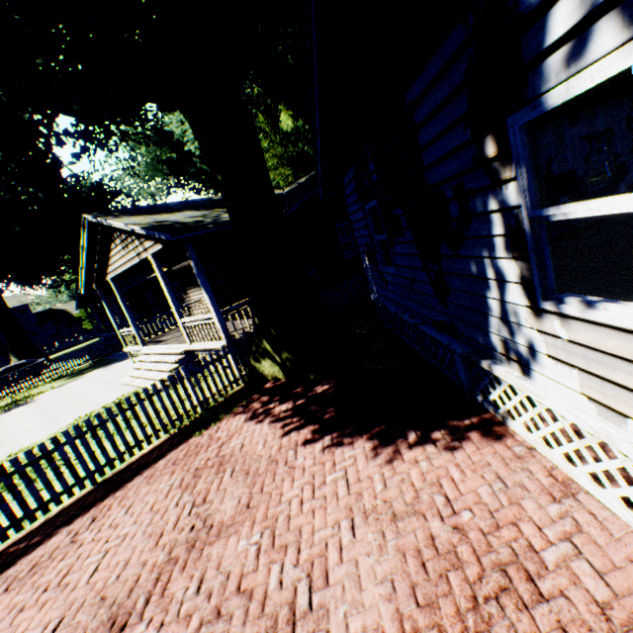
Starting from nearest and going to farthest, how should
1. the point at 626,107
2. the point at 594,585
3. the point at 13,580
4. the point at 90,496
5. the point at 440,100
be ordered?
the point at 594,585
the point at 440,100
the point at 13,580
the point at 90,496
the point at 626,107

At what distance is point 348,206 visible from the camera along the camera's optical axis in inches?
359

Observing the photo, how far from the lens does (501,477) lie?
3.59m

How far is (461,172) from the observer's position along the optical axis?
332cm

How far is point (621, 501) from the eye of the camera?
9.21 ft

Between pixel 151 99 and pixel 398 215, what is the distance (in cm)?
668

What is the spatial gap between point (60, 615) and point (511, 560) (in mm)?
5002

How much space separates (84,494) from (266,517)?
4.43 meters

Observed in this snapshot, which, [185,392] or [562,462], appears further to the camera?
[185,392]

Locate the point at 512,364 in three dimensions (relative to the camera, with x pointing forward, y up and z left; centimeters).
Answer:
(357, -54, -222)

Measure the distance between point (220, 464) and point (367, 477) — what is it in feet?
9.23

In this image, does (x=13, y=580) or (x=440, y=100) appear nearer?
(x=440, y=100)

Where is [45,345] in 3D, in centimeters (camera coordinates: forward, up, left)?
(4825, -445, 4124)

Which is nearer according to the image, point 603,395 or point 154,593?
point 603,395

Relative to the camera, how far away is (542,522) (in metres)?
2.99

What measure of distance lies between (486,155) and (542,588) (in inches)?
144

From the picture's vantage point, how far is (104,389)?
14102 mm

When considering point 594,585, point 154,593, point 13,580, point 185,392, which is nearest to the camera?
point 594,585

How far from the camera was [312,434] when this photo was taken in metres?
5.58

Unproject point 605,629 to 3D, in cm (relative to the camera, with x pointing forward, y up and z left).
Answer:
(220, -218, -201)

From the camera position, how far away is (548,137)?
9.20 m

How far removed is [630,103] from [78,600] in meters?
16.3

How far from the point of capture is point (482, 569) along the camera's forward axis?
2.79 meters
